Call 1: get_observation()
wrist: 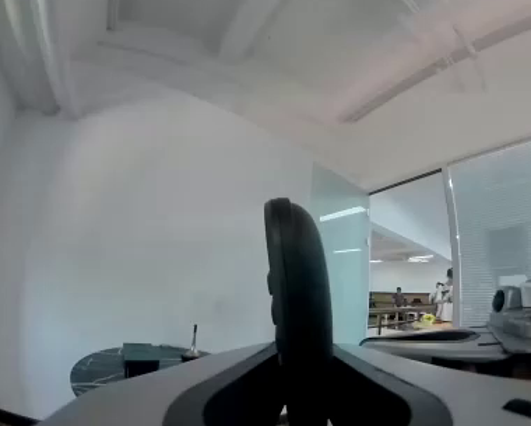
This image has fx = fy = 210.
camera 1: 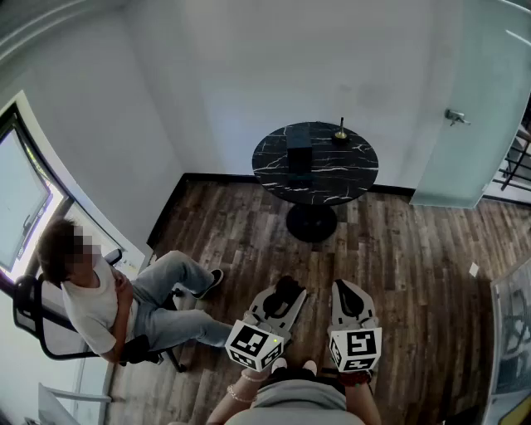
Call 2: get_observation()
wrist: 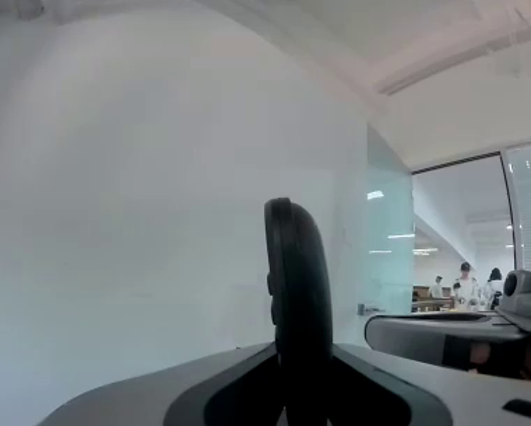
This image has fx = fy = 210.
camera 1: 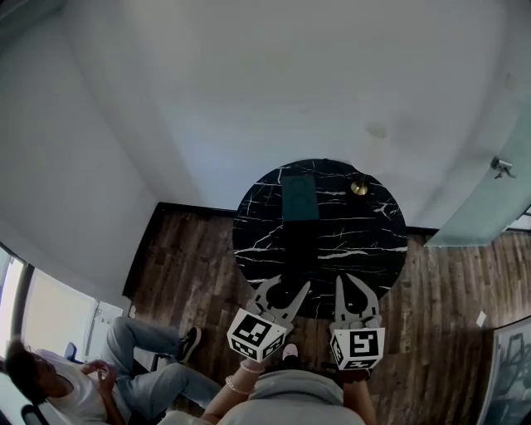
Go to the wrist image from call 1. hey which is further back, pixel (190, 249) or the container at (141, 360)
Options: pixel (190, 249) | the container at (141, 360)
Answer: pixel (190, 249)
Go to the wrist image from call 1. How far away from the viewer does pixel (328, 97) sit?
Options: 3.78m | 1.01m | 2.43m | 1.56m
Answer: 2.43m
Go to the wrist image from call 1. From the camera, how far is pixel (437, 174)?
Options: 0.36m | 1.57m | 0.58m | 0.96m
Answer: 1.57m
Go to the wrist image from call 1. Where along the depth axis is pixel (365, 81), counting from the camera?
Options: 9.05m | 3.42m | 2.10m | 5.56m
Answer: 2.10m
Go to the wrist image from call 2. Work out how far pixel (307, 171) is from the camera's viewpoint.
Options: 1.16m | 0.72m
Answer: 1.16m
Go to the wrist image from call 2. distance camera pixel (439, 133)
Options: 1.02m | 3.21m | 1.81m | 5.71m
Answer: 1.81m
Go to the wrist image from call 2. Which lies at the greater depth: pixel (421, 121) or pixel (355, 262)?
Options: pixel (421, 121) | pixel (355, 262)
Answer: pixel (421, 121)
